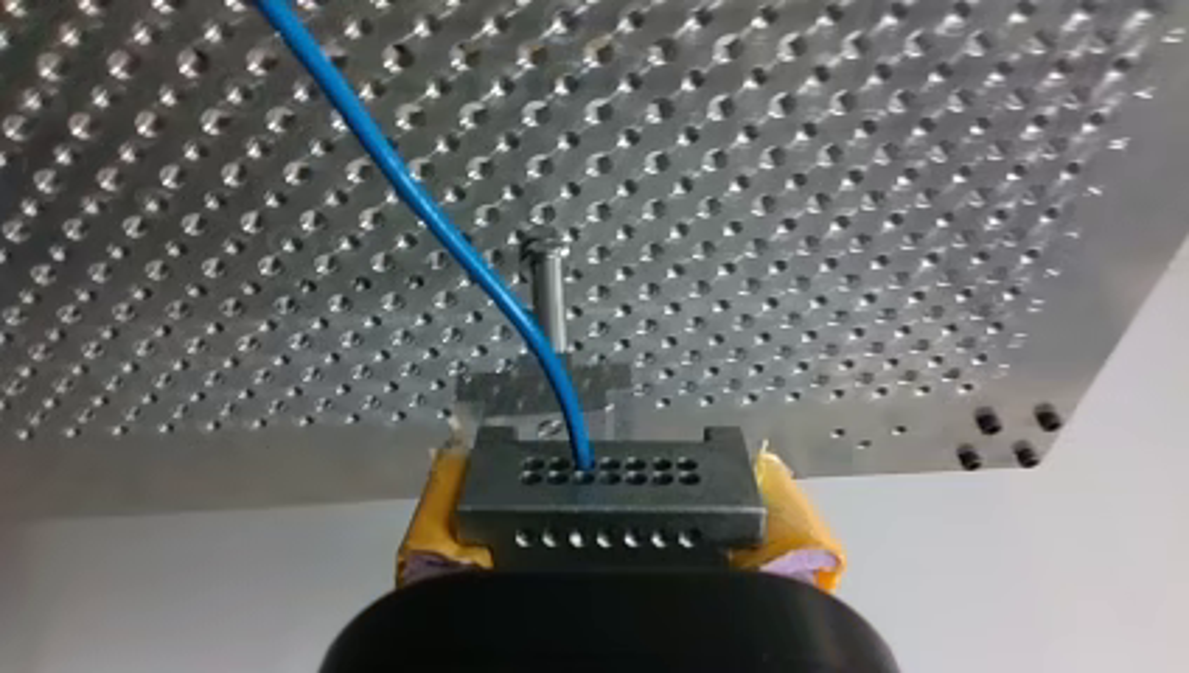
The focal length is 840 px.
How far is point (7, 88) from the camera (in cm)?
25.4
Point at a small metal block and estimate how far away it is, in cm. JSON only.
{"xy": [666, 506], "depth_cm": 11.1}
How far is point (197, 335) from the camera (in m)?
0.336
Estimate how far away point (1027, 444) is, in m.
0.433
